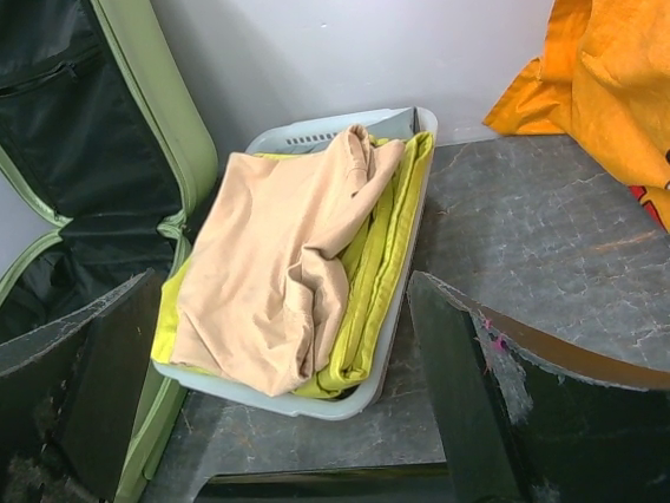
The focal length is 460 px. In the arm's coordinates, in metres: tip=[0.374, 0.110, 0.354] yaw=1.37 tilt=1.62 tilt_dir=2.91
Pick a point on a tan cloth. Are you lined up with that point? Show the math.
Tan cloth: pixel (262, 299)
Where the gripper would land if lowered vertically: (485, 501)
Offset right in the picture ≈ -0.130 m
Offset up in the picture ≈ 0.152 m
Picture right, in the arm's axes = (cos(yaw), sin(yaw)) = (cos(1.37), sin(1.37)) = (0.199, 0.980)
Picture up, in the arm's axes = (-sin(yaw), cos(yaw)) = (-0.980, 0.199)
Move = offset right × picture right + offset up × picture up = -0.130 × (0.199, 0.980) + 0.152 × (-0.980, 0.199) = (-0.175, -0.097) m
Target = tip + move = (0.374, 0.110) + (-0.175, -0.097) = (0.199, 0.013) m
Distance to move = √((-0.175)² + (-0.097)²) = 0.200 m
Lined up (within 0.02 m)? 0.200 ≥ 0.02, so no
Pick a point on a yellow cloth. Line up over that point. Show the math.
Yellow cloth: pixel (621, 122)
Where the gripper would land if lowered vertically: (485, 501)
Offset right in the picture ≈ 0.208 m
Offset up in the picture ≈ 0.245 m
Picture right, in the arm's axes = (cos(yaw), sin(yaw)) = (cos(1.37), sin(1.37)) = (0.199, 0.980)
Picture up, in the arm's axes = (-sin(yaw), cos(yaw)) = (-0.980, 0.199)
Move = offset right × picture right + offset up × picture up = 0.208 × (0.199, 0.980) + 0.245 × (-0.980, 0.199) = (-0.199, 0.253) m
Target = tip + move = (0.374, 0.110) + (-0.199, 0.253) = (0.175, 0.363) m
Distance to move = √((-0.199)² + 0.253²) = 0.322 m
Lined up to begin with (within 0.02 m)? 0.322 ≥ 0.02, so no
